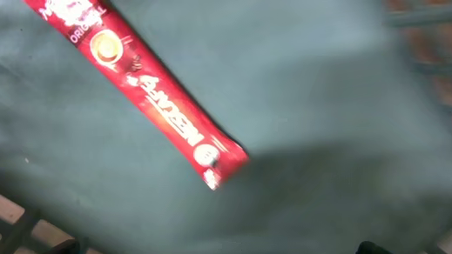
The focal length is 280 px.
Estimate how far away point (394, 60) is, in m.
0.174
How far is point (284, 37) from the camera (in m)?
0.165
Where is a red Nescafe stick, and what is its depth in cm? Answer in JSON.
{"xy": [89, 23], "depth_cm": 14.3}
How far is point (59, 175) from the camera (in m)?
0.184
